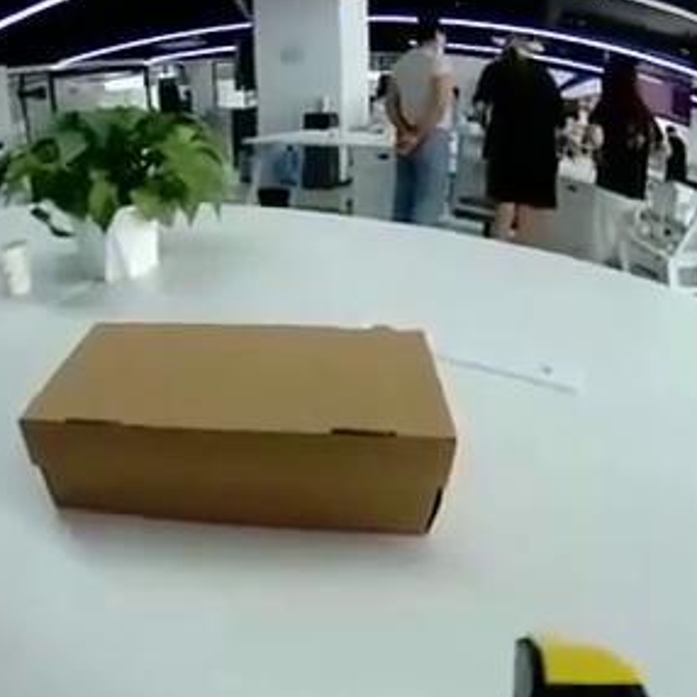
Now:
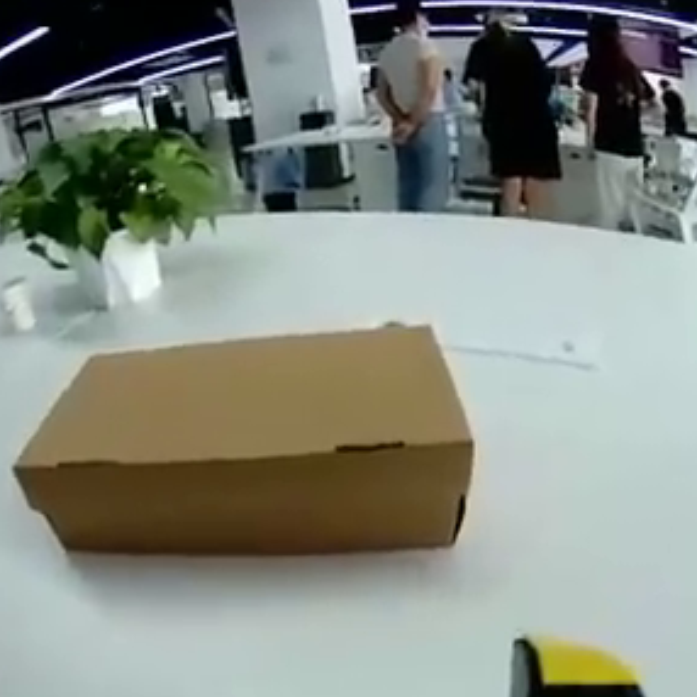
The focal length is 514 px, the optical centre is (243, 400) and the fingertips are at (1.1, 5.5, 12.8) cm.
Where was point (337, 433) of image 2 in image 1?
[332, 418]
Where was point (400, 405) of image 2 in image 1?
[392, 400]
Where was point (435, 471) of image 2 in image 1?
[418, 463]
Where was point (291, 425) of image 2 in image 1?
[288, 406]
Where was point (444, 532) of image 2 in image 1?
[420, 520]
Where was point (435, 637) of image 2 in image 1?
[409, 616]
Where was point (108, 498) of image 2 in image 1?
[108, 457]
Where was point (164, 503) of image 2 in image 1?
[163, 467]
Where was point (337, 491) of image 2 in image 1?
[326, 471]
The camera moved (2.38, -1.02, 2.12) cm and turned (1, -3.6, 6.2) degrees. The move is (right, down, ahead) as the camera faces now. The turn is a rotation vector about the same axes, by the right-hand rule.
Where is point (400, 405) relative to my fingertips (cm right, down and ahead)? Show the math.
In image 1: (392, 400)
Lens distortion: small
Corrected for the turn = (392, 400) rotated by (-1, 3.6, -6.2) degrees = (427, 391)
Disparity in x = 427 - 400 = 27 px
Pixels from centre = 427 - 243 = 184 px
Depth = (focal length * move right - pixels from centre * move ahead) / disparity = (514 * 2.38 - 184 * 2.12) / 27 = (1223.32 - 390.08) / 27 = 833.24 / 27 = 30.9 cm
Right of the camera ~ 9.8 cm
Down from the camera ~ 0.3 cm
Offset = (right, down, depth) - fingertips = (9.8, 0.3, 30.9) - (1.1, 5.5, 12.8) = (8.7, -5.2, 18.1) cm
Would closing now pinch that exact spot? no
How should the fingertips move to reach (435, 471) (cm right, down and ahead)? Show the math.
In image 1: (418, 463)
Lens distortion: small
Corrected for the turn = (418, 463) rotated by (-1, 3.6, -6.2) degrees = (462, 452)
Disparity in x = 462 - 435 = 27 px
Pixels from centre = 462 - 243 = 219 px
Depth = (focal length * move right - pixels from centre * move ahead) / disparity = (514 * 2.38 - 219 * 2.12) / 27 = (1223.32 - 464.28) / 27 = 759.04 / 27 = 28.1 cm
Right of the camera ~ 11.0 cm
Down from the camera ~ 4.1 cm
Offset = (right, down, depth) - fingertips = (11.0, 4.1, 28.1) - (1.1, 5.5, 12.8) = (9.9, -1.4, 15.3) cm
Would closing now pinch that exact spot? no
